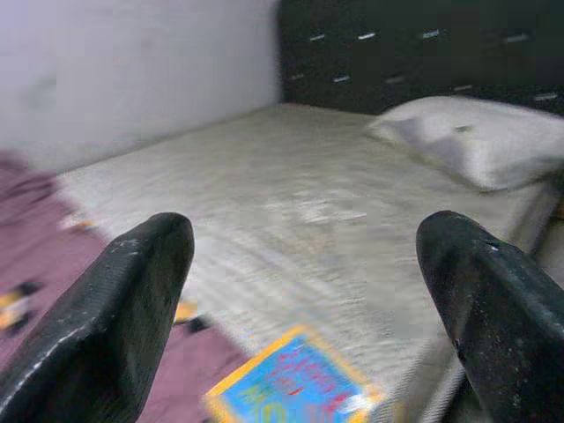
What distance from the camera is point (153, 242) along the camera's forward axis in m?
0.077

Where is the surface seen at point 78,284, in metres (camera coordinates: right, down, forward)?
(-0.038, 0.013, 0.066)

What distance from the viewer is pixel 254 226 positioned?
3.042 feet

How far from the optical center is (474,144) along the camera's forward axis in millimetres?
963

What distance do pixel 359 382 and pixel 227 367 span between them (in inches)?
7.91

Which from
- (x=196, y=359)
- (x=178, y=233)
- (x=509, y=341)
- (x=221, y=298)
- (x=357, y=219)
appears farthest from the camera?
(x=357, y=219)

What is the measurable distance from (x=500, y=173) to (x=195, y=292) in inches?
33.20

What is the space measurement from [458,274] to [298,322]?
1.920ft

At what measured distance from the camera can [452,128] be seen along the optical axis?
1.017 metres

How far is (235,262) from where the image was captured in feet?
2.663

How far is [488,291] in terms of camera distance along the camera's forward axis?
71mm

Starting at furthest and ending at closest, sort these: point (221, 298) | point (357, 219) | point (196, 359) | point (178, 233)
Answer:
point (357, 219)
point (221, 298)
point (196, 359)
point (178, 233)

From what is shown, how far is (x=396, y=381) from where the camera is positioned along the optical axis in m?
0.523

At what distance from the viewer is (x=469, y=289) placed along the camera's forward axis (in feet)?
0.255

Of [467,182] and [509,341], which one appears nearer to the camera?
[509,341]

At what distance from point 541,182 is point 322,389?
87.8 centimetres

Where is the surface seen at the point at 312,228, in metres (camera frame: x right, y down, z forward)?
(0.066, 0.043, 0.892)

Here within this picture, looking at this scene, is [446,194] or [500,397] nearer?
[500,397]

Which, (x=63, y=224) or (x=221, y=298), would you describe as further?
(x=63, y=224)

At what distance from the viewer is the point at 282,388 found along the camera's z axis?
0.515m

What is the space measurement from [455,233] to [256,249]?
0.770 metres

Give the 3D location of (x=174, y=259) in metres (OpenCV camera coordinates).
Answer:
(-0.028, 0.012, 0.091)

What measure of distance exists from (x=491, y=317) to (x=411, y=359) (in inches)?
21.47
